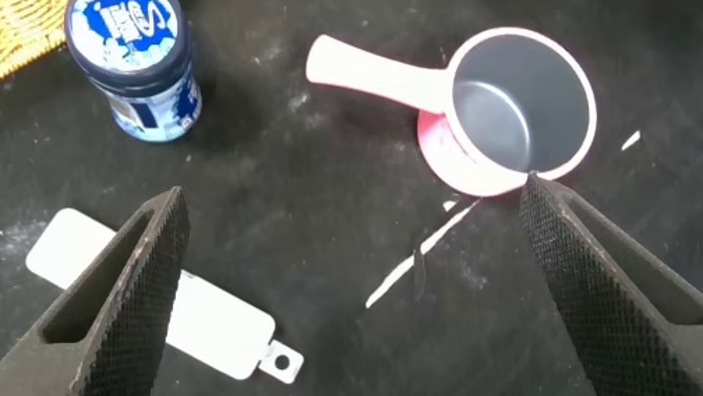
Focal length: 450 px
Input: The spot at [633, 23] farther than the spot at [416, 122] by?
a) 6.3 cm
b) 9.2 cm
c) 4.3 cm
Output: a
Input: The spot at [679, 102] farther than the spot at [325, 265] by?
a) 29.1 cm
b) 9.1 cm
c) 16.3 cm
d) 5.1 cm
Output: b
Input: How far does the camera sit from the spot at [441, 271]?
a) 51.0 cm
b) 27.3 cm
Output: b
Input: Along the viewing direction, how far away is the spot at [459, 172]?
a) 26.9 cm
b) 15.4 cm
Output: a
Input: What distance separates the spot at [335, 234] from the camera?
a) 26.3 cm
b) 194.3 cm
c) 99.8 cm
d) 51.2 cm
Output: a
